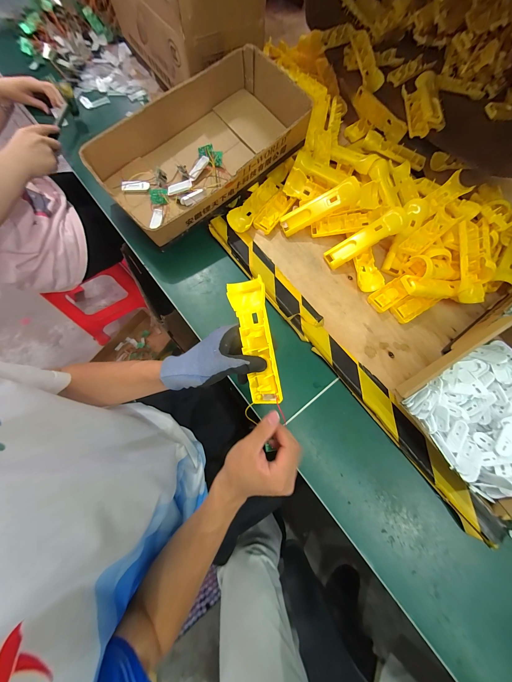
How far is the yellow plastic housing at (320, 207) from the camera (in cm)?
48.6
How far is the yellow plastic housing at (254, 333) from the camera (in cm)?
30.7
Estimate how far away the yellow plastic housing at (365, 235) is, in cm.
47.5
